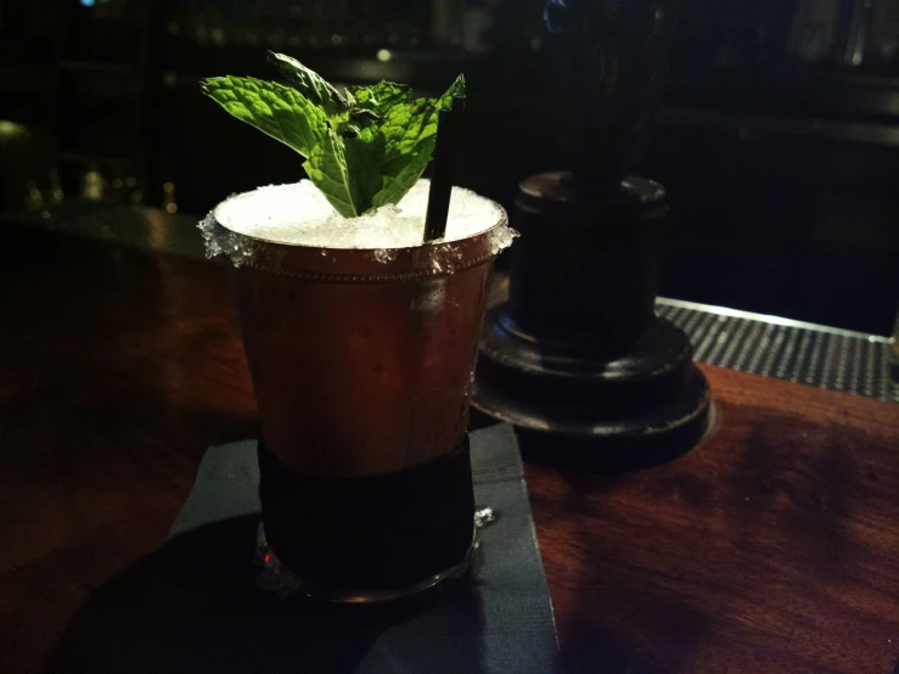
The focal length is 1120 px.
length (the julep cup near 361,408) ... 101 mm.
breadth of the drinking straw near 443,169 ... 5 mm.
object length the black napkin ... 134 mm.
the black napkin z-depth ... 317 mm.
